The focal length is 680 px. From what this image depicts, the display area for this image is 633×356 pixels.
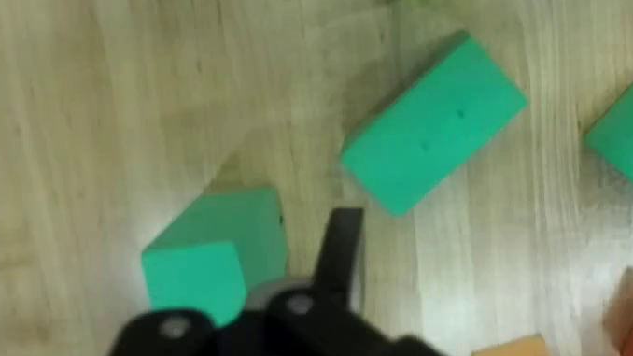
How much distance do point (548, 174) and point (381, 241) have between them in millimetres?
87

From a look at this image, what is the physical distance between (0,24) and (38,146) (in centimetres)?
5.7

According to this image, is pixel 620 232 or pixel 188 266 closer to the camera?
pixel 188 266

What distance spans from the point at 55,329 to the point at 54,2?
16.1 cm

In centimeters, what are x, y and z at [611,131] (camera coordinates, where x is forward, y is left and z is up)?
(28.4, -12.9, 2.0)

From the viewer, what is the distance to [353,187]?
327 mm

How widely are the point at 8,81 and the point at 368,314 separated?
7.84 inches

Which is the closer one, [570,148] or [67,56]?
[570,148]

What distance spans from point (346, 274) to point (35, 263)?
0.276m

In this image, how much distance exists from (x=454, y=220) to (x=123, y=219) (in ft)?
0.521

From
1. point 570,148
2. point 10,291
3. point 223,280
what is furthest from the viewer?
point 10,291

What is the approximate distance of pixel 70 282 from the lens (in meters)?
0.363

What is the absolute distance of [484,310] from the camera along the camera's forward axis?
1.100 ft

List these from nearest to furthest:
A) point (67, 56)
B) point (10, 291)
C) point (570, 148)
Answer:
point (570, 148) < point (67, 56) < point (10, 291)

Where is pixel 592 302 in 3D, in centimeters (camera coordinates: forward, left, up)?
(32.5, -13.6, -6.2)

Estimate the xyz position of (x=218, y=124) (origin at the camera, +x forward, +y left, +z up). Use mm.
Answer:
(329, 45, 25)

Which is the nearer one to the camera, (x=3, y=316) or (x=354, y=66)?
(x=354, y=66)

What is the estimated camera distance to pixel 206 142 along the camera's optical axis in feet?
1.089

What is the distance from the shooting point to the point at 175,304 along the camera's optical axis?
269 millimetres

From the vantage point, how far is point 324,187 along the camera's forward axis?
330 millimetres

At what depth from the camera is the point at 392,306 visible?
34.2cm

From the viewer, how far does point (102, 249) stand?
1.165 feet

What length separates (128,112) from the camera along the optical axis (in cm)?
33.4
